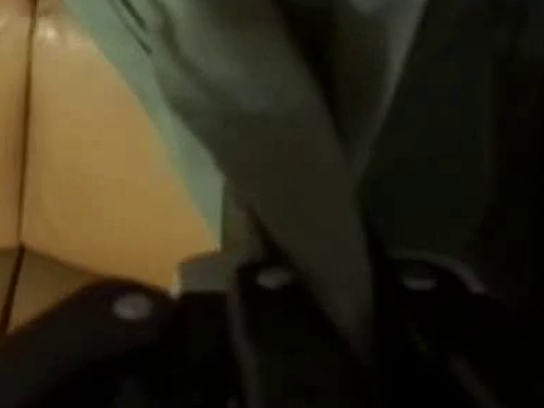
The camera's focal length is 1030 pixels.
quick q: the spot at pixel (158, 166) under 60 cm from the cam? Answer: no
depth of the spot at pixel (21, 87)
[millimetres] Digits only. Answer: 993
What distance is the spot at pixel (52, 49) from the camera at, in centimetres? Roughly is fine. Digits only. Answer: 95
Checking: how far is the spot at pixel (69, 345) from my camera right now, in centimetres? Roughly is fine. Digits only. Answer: 11
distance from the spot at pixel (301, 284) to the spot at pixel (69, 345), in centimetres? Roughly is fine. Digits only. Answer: 3
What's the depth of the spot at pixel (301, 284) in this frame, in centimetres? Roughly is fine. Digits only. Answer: 13
